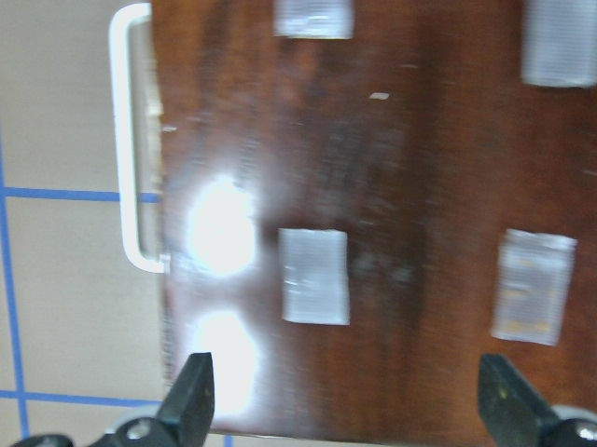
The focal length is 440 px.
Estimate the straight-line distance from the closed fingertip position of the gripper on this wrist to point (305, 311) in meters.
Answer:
0.078

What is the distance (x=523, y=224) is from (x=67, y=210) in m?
0.398

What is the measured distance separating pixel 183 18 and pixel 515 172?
181 millimetres

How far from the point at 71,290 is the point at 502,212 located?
1.340 ft

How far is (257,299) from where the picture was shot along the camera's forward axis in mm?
237

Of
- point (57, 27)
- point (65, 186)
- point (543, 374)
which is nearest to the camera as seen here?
point (543, 374)

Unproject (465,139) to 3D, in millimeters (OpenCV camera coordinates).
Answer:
(80, -42, 219)

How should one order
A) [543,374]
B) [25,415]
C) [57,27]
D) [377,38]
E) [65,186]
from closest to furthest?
1. [377,38]
2. [543,374]
3. [57,27]
4. [65,186]
5. [25,415]

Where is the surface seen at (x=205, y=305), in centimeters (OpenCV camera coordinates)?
(-5.5, 4.6, 23.9)

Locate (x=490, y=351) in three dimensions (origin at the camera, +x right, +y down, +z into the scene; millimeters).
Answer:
(100, 71, 238)

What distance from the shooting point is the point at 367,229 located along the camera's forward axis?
0.748 feet

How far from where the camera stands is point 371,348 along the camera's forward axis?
0.240m

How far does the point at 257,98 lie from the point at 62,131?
27.9cm

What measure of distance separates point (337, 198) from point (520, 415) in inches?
5.31

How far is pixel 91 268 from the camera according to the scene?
43.5 cm

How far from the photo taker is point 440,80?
214 mm

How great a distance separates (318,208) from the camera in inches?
8.92

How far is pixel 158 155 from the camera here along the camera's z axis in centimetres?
22.4

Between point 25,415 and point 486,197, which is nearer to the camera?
point 486,197

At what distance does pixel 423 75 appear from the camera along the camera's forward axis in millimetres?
214

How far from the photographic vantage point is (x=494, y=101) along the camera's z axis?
21.5cm

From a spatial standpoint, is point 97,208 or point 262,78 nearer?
point 262,78

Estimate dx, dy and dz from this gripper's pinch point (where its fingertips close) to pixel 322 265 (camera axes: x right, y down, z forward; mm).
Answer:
(-3, -16, 71)

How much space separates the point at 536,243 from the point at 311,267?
118 mm

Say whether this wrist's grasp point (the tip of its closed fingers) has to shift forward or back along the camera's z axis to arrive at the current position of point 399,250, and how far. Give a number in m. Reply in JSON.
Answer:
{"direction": "forward", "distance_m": 0.070}

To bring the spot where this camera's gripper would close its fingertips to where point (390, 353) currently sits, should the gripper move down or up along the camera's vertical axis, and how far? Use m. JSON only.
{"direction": "down", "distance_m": 0.034}
